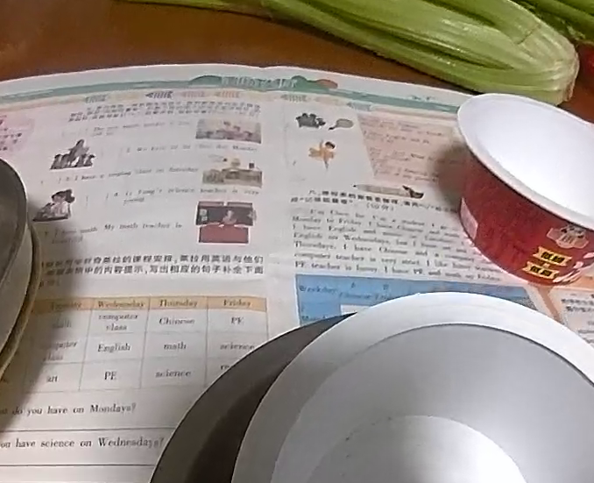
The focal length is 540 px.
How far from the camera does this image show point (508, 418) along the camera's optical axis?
0.139 m

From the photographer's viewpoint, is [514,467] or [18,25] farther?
[18,25]

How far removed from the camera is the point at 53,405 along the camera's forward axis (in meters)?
0.165

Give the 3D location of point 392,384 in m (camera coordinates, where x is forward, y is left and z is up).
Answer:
(0.136, -0.025, -0.037)

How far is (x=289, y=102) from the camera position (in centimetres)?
32.2

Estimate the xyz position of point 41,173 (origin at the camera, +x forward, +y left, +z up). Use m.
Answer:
(0.258, 0.131, 0.041)

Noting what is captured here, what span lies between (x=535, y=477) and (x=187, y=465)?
0.099m

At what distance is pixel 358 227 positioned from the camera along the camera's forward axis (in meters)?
0.244

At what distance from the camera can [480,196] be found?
0.764 ft

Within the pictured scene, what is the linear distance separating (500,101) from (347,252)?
117 millimetres

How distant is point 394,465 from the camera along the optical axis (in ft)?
0.464

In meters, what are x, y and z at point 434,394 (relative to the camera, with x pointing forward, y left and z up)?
(0.143, -0.038, -0.042)

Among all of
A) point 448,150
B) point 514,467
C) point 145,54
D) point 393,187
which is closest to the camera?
point 514,467

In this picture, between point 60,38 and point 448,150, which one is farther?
point 60,38

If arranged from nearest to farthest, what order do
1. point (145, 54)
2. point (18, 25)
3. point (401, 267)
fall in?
point (401, 267)
point (145, 54)
point (18, 25)

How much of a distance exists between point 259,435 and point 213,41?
0.347 metres

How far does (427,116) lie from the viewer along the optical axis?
33.7 centimetres

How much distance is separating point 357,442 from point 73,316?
11.8 centimetres

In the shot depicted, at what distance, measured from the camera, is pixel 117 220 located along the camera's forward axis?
234 millimetres

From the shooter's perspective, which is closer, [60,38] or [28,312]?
[28,312]

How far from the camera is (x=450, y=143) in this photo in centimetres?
31.6

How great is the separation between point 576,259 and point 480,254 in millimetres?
46

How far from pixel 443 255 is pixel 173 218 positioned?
0.400 feet
